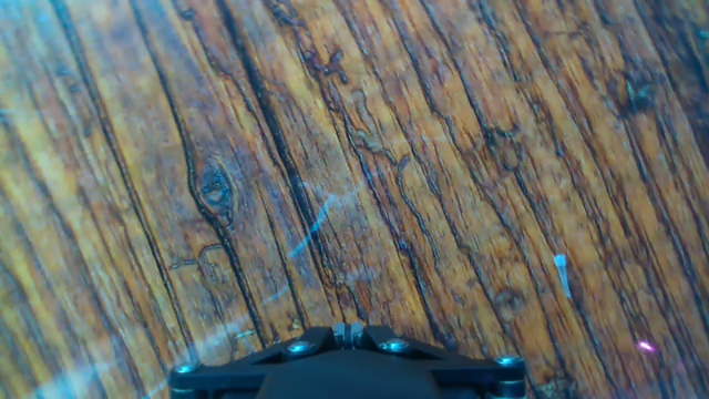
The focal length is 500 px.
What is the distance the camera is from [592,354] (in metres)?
0.295

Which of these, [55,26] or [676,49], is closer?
[676,49]

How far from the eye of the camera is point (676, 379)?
0.293 metres

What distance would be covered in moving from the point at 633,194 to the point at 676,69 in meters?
0.073

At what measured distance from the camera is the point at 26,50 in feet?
0.993

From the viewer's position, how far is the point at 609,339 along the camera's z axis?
29.3 cm

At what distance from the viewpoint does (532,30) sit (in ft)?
0.926

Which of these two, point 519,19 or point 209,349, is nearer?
point 519,19

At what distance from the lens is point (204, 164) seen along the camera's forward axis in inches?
11.86

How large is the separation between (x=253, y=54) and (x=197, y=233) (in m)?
0.112

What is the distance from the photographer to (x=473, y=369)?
10.8cm

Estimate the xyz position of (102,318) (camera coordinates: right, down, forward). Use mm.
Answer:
(-160, 77, 315)

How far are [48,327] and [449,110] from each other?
28.3 cm

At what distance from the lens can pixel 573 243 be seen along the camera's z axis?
29.0cm

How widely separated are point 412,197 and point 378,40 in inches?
3.66

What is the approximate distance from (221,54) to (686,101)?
26.6 centimetres

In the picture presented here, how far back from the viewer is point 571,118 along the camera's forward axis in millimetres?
285

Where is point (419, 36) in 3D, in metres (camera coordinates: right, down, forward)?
(0.035, -0.091, 0.287)

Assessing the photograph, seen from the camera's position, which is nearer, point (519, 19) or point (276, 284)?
point (519, 19)

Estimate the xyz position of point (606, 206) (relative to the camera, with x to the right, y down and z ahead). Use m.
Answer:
(0.142, 0.007, 0.287)

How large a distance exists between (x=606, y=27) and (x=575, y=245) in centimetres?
12.3
